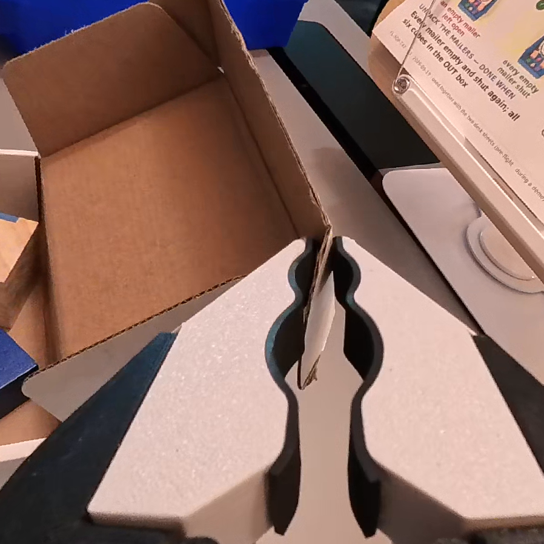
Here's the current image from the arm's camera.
**Question:** 400mm: is pixel (543, 372) farther than that from the camera? Format: JSON
**Answer:** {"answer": false}

**Question:** Has pixel (48, 344) got more than 150mm of space between it and the camera? Format: JSON
**Answer:** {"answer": true}

**Question:** Which would the camera see as farther away: pixel (183, 293) or pixel (274, 324)? Format: JSON
**Answer:** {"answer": "pixel (183, 293)"}

**Question:** What is the depth value of pixel (414, 99), in mm? Format: JSON
**Answer:** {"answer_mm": 311}

